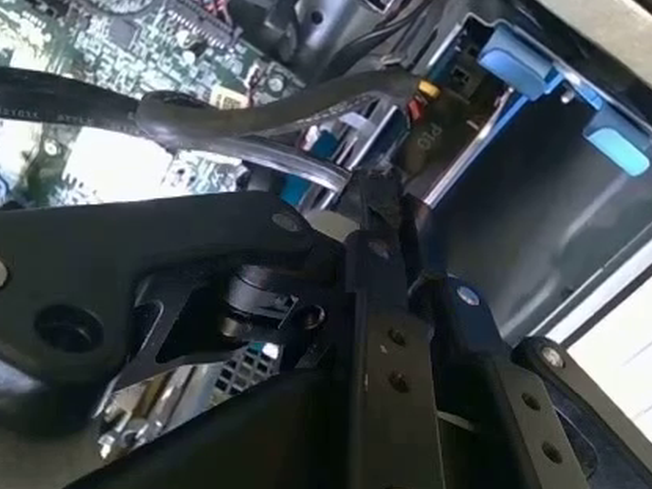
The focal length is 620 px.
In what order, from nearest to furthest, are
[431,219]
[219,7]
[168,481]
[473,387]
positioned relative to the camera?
[168,481] → [473,387] → [431,219] → [219,7]

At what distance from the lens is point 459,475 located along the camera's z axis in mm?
81

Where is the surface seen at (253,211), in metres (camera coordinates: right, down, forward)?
(-0.012, -0.006, 0.108)

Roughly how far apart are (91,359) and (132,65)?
260mm

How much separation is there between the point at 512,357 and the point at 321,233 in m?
0.042

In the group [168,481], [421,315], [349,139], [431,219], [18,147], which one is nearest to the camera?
[168,481]

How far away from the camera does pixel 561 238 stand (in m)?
0.194

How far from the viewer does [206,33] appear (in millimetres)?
284

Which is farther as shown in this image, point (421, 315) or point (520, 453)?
point (421, 315)

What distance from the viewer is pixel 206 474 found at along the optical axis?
0.067 metres

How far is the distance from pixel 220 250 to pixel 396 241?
43 mm

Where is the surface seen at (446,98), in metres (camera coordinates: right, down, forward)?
(0.029, -0.035, 0.149)

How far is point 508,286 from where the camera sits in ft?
0.673

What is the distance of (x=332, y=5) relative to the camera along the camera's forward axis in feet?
0.926

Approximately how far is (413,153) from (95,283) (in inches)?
4.05

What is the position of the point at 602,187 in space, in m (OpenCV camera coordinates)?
(0.086, -0.018, 0.187)

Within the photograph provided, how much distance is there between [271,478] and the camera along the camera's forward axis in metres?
0.070

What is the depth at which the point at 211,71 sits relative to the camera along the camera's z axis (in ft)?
0.972

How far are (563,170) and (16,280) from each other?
188 mm

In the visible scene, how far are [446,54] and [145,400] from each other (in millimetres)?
319

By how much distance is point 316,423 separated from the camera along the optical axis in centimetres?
8.1

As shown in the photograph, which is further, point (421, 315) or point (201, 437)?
point (421, 315)

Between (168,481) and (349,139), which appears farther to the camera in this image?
(349,139)
